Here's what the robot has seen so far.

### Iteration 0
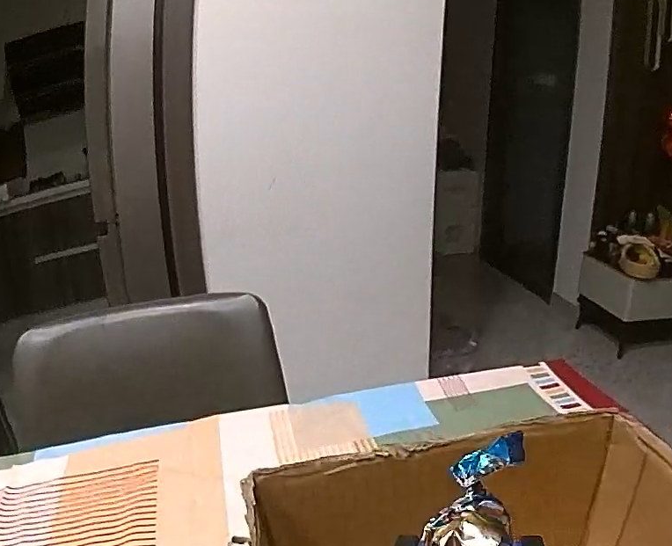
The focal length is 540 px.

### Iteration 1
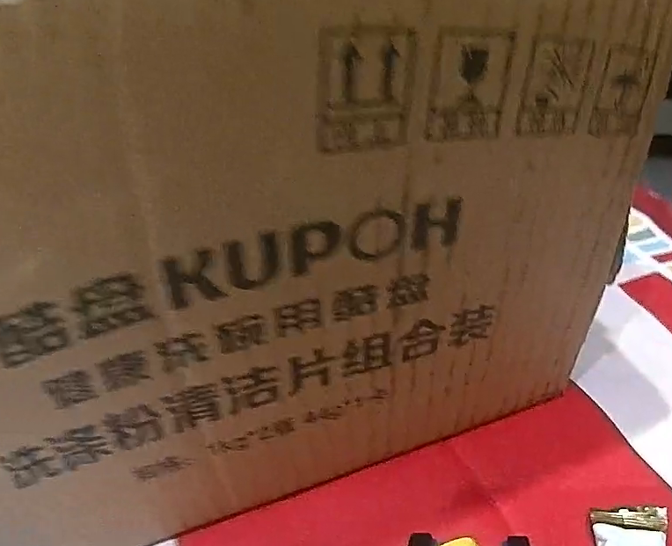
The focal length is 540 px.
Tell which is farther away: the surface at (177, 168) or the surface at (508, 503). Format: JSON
{"estimate": "surface at (508, 503)"}

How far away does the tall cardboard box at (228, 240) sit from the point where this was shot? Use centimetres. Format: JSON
{"estimate_cm": 10}

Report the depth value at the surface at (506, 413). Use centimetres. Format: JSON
{"estimate_cm": 18}

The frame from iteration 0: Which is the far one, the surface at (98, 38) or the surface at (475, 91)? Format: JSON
{"estimate": "surface at (475, 91)"}

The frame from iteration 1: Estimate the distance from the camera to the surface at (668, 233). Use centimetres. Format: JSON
{"estimate_cm": 30}

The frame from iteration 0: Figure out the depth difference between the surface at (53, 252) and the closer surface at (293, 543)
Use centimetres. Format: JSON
{"estimate_cm": 273}

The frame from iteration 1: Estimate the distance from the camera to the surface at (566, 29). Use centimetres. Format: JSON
{"estimate_cm": 10}

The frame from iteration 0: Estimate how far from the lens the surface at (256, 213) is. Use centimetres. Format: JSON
{"estimate_cm": 130}

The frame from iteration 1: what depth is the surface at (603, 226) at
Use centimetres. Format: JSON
{"estimate_cm": 14}

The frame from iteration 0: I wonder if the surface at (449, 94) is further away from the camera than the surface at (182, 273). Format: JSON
{"estimate": true}

